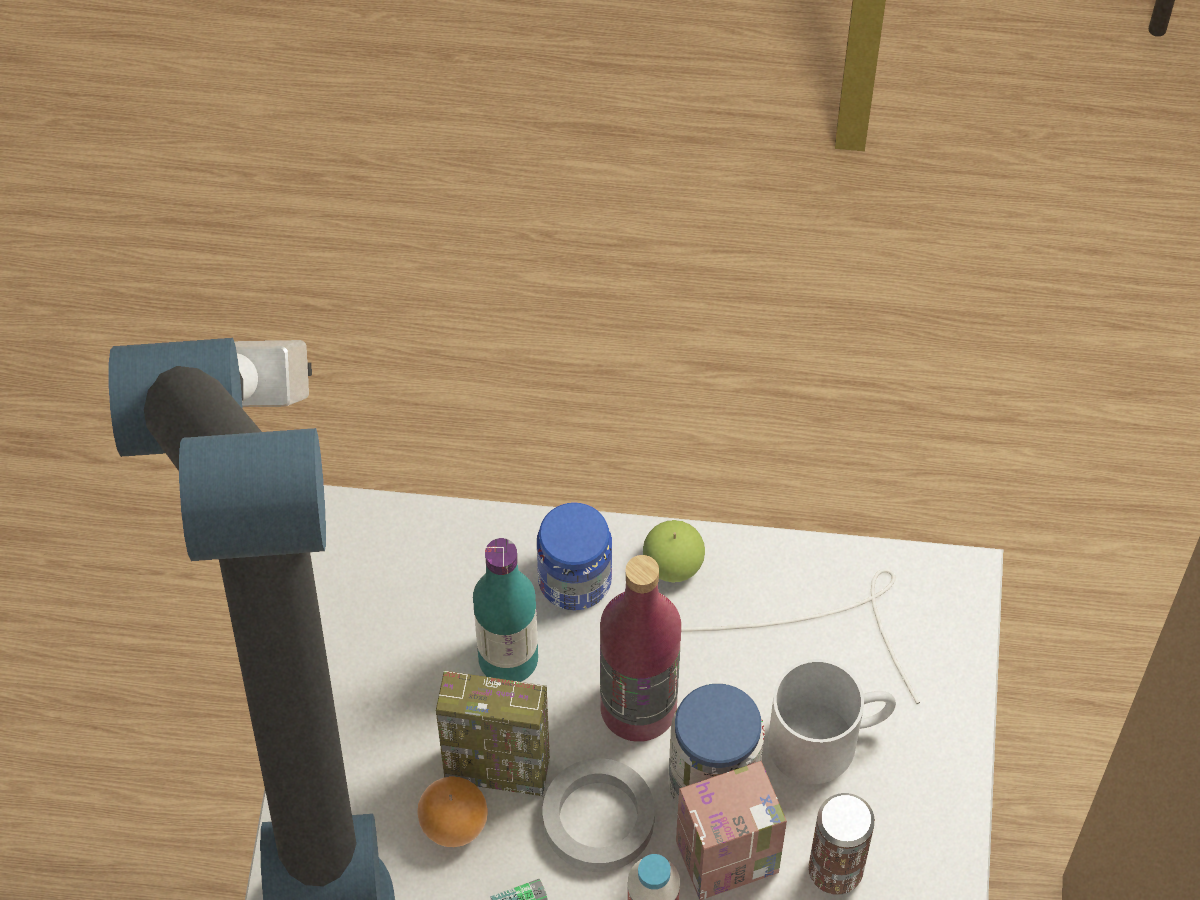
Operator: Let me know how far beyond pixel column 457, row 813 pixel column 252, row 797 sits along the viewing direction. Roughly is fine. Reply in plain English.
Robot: Measured from the camera, pixel column 252, row 797 sits behind pixel column 457, row 813 by 105 cm.
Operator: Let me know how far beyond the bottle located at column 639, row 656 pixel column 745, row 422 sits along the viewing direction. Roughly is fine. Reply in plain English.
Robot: Measured from the camera, pixel column 745, row 422 sits behind the bottle located at column 639, row 656 by 140 cm.
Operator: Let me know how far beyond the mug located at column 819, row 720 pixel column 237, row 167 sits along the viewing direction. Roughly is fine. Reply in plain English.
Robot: Measured from the camera, pixel column 237, row 167 sits behind the mug located at column 819, row 720 by 144 cm.
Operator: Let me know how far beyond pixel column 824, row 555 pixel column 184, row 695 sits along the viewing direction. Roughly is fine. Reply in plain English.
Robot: Measured from the camera, pixel column 184, row 695 sits behind pixel column 824, row 555 by 93 cm.
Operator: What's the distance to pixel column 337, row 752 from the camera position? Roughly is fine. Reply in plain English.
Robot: The camera is separated from pixel column 337, row 752 by 242 cm.
